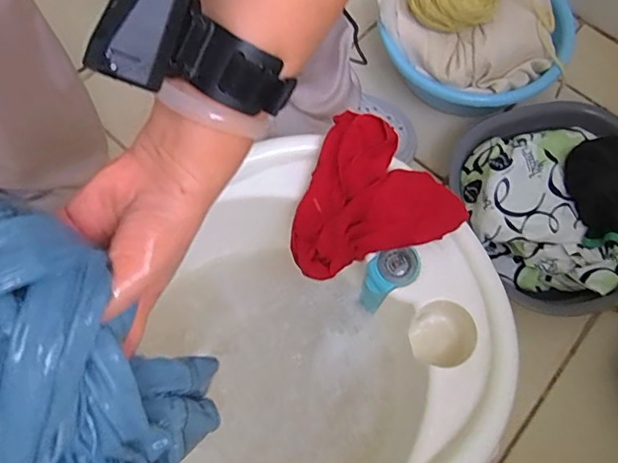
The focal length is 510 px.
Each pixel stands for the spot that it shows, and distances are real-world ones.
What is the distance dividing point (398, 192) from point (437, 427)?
244 mm

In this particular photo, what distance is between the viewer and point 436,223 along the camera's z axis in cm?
53.2

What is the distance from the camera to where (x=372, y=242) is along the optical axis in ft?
1.797

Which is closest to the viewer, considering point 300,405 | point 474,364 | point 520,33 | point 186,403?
point 186,403

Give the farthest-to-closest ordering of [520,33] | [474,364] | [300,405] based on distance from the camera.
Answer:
[520,33], [300,405], [474,364]

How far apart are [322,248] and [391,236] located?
0.085 m

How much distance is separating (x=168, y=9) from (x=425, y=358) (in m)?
0.460

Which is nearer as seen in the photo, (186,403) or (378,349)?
(186,403)

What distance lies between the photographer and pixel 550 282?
2.271ft

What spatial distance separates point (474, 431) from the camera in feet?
1.633

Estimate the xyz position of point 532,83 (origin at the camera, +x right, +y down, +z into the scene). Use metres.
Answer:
(0.350, -0.232, 0.747)

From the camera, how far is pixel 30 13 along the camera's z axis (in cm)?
65.2

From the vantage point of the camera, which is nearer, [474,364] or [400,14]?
[474,364]

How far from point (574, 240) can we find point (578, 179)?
0.256 ft

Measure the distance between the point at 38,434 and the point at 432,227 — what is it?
0.387m

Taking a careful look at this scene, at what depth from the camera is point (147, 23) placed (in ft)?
0.822

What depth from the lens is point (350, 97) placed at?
2.531 ft

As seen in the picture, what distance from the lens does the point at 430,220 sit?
20.99 inches

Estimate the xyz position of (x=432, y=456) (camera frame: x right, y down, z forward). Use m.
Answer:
(0.124, 0.224, 0.508)

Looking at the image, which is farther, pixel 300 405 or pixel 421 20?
pixel 421 20

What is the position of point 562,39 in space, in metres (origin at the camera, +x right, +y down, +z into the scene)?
(0.404, -0.308, 0.751)

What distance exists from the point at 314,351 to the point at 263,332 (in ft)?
0.234

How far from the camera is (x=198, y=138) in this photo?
28.3 cm
